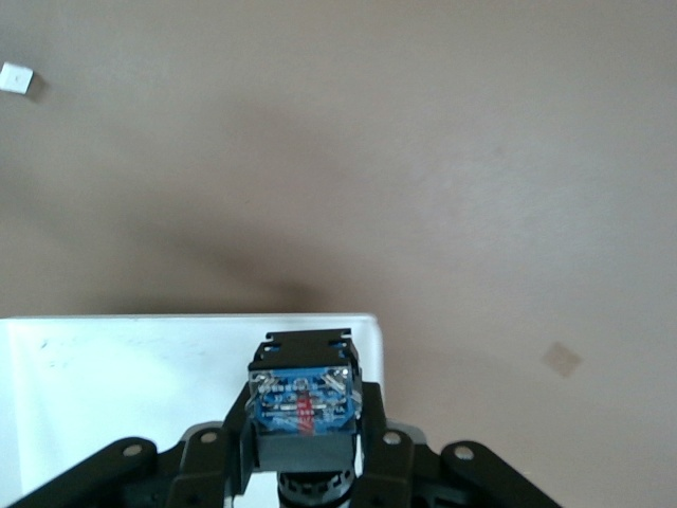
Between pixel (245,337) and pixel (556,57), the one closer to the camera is pixel (245,337).
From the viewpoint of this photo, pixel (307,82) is 37.9 centimeters away.
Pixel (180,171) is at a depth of 40.1 centimeters.
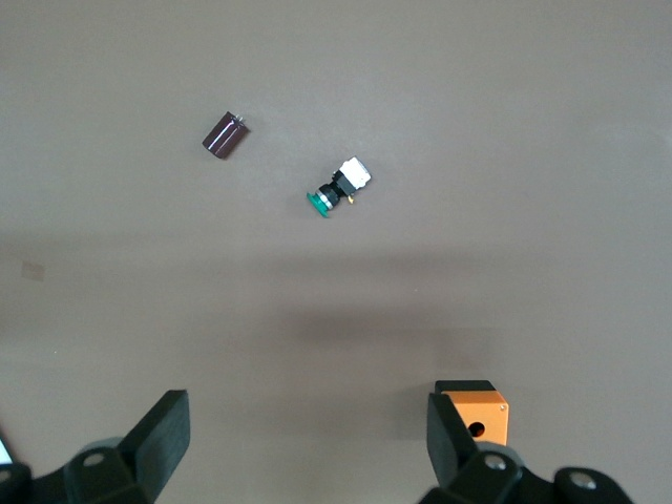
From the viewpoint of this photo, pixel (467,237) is 52.7 centimeters away.
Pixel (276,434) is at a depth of 57.3 centimeters.
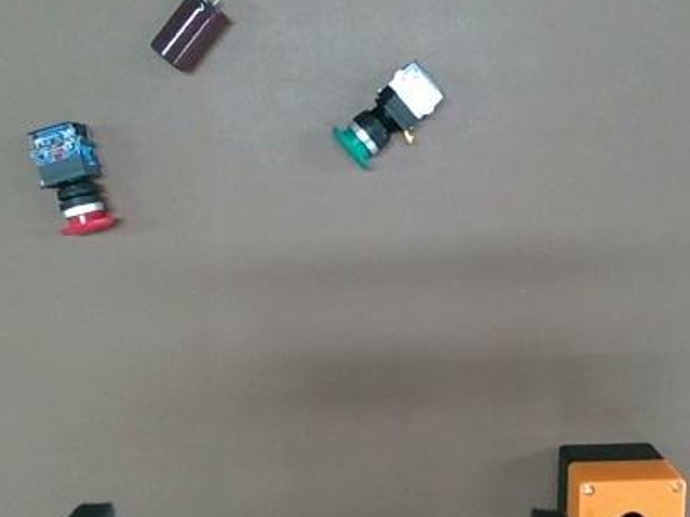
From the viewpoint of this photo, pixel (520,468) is 56.1 centimeters away.
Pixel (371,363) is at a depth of 55.3 centimeters.
